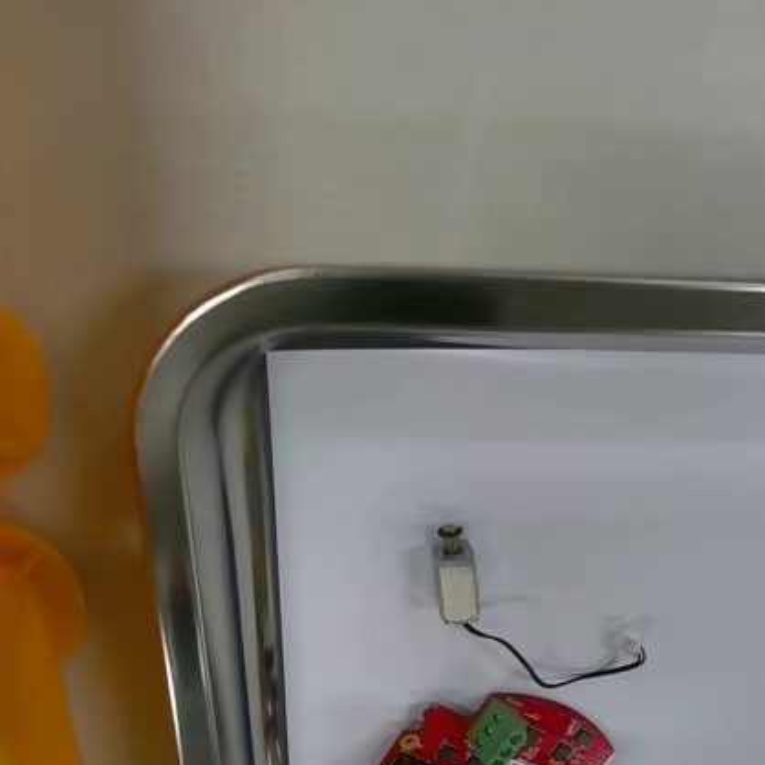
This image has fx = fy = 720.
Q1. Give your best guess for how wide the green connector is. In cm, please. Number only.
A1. 1.8

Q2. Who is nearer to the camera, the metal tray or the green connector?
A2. metal tray

